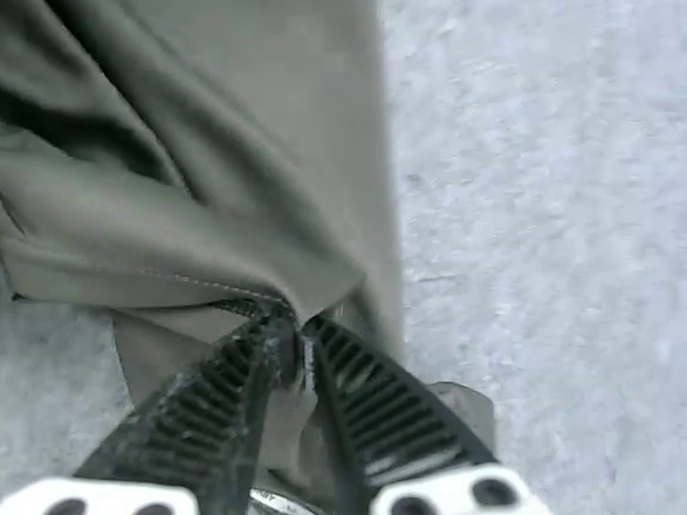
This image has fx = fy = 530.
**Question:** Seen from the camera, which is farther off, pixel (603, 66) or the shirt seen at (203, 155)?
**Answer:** Pixel (603, 66)

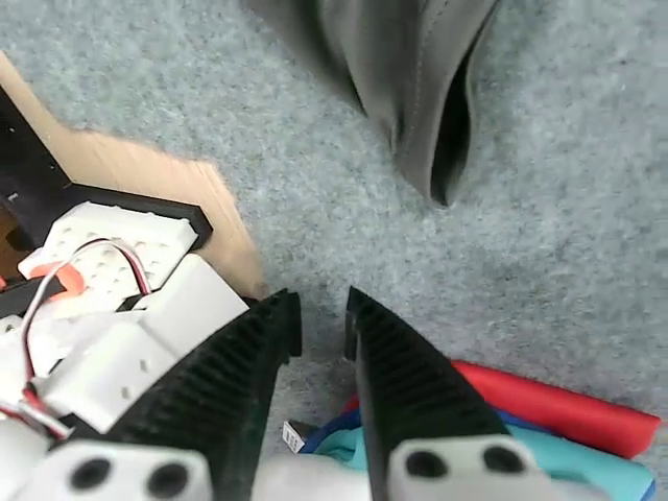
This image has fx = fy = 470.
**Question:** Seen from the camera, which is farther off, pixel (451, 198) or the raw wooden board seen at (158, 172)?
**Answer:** The raw wooden board seen at (158, 172)

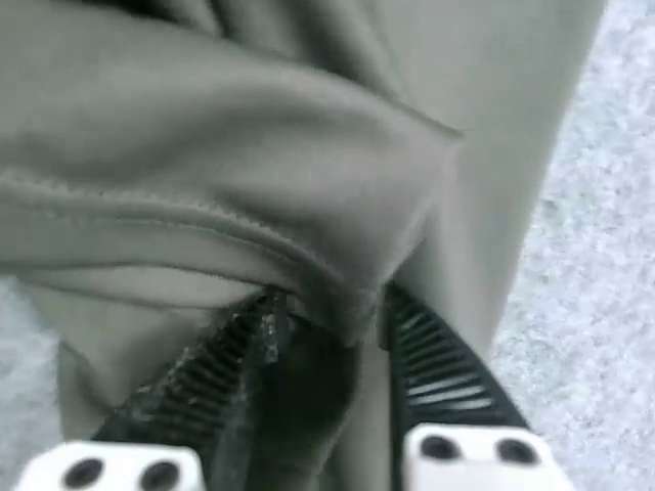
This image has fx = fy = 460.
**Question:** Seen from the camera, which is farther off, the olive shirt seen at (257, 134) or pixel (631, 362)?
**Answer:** Pixel (631, 362)

